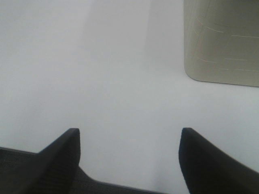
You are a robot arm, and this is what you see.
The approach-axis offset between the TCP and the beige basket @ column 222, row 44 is 20.4 cm.
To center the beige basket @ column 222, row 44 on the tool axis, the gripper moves 14.2 cm to the right and 2.7 cm up.
